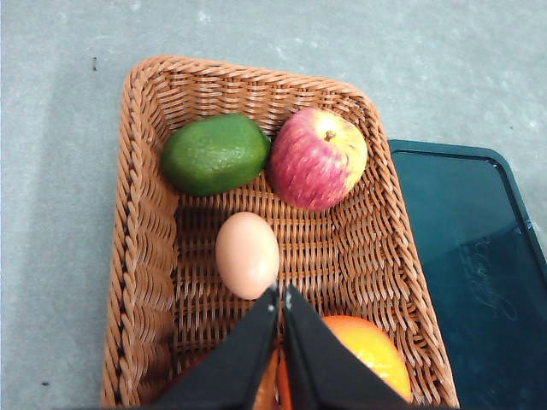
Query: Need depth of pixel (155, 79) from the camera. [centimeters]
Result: around 28.0 centimeters
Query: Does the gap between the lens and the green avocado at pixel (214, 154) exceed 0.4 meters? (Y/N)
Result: N
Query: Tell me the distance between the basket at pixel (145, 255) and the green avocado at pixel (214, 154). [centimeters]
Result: around 8.0 centimeters
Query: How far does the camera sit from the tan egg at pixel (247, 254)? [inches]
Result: around 9.9 inches
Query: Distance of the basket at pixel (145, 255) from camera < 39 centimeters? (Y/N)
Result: Y
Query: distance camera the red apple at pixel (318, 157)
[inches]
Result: around 10.5 inches
